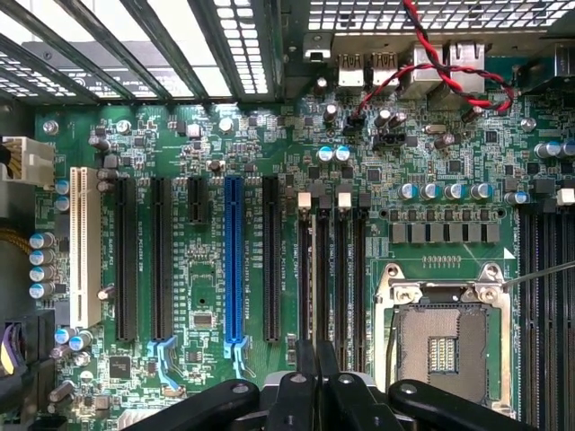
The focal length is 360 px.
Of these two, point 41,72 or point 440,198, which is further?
point 440,198

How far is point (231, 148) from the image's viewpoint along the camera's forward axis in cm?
20.1

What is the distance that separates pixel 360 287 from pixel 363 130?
0.291ft

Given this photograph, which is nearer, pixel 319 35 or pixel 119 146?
pixel 319 35

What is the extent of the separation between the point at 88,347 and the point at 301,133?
0.172 m

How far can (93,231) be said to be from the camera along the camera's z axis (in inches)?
7.59

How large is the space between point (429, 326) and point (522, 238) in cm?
7.3

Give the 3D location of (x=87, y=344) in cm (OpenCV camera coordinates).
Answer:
(-11.2, 7.0, 19.6)

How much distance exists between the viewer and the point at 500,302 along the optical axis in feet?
0.645

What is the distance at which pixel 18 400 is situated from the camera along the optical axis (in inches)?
5.79

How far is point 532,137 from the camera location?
0.651ft

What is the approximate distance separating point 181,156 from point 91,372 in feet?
0.438

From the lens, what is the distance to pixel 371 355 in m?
0.198

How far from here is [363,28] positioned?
0.526 ft

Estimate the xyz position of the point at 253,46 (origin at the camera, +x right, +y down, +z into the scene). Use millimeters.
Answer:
(-13, -68, 137)

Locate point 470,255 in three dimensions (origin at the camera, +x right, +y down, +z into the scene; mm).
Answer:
(103, 20, 198)

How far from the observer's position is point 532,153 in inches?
7.81

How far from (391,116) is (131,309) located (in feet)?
0.592

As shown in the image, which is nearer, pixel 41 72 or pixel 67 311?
pixel 41 72

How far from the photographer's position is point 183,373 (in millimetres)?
200

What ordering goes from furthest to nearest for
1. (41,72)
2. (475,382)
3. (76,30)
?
1. (475,382)
2. (41,72)
3. (76,30)

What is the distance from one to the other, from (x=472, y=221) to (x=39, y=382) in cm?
25.1

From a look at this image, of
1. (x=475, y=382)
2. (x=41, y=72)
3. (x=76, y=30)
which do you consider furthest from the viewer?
(x=475, y=382)
